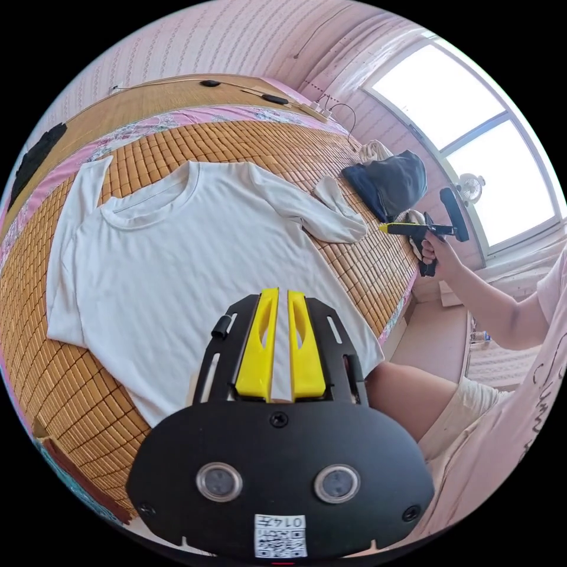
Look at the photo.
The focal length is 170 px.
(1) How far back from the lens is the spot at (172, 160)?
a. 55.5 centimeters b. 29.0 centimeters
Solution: b
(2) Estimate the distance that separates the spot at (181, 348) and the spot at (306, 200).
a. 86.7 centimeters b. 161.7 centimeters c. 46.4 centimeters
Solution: c
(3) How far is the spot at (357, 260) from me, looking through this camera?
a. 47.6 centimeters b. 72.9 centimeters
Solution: a
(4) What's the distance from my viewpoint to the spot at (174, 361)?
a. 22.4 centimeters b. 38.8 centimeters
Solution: a
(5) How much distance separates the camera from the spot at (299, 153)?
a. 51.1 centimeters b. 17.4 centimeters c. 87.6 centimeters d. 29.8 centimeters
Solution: a
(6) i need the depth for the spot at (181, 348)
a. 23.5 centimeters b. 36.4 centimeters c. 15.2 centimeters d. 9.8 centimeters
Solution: a
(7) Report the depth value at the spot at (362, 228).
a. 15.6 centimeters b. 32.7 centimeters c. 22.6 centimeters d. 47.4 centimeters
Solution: d
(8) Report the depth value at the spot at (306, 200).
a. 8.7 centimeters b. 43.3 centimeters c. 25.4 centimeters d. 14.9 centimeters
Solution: b
